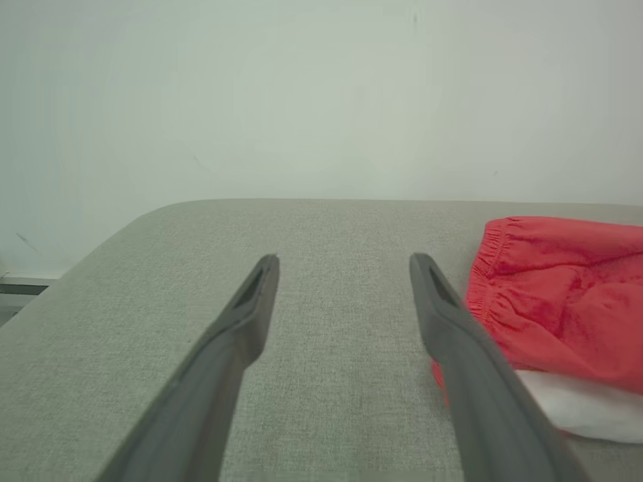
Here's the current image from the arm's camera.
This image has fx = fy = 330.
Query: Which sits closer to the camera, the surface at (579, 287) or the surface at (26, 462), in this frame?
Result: surface at (26, 462)
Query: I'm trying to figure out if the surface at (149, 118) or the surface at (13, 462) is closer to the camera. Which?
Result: surface at (13, 462)
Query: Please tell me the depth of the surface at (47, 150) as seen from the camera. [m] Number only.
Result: 0.692
